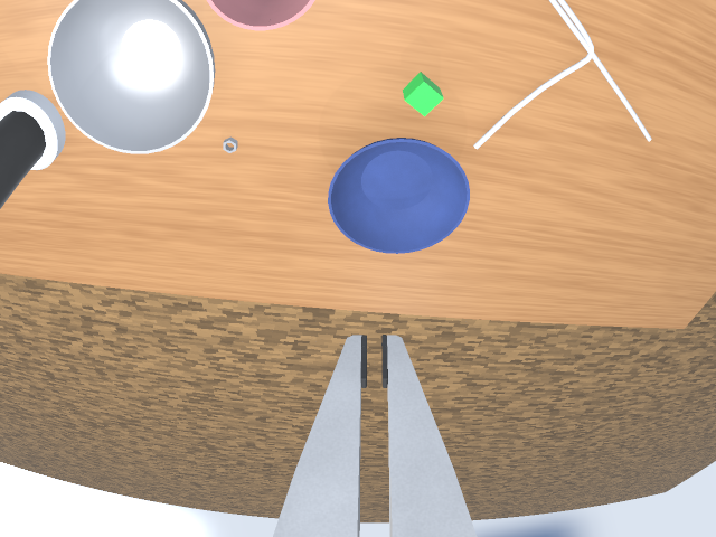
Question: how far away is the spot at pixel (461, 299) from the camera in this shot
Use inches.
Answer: 22.5 inches.

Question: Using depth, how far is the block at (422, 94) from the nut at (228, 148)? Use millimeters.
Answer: 189 millimeters.

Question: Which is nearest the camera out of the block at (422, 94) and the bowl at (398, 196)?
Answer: The block.

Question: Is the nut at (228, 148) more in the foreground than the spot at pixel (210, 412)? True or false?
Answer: True.

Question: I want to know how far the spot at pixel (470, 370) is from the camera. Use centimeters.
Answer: 192.5 centimeters.

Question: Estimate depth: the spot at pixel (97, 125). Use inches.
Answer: 13.5 inches.

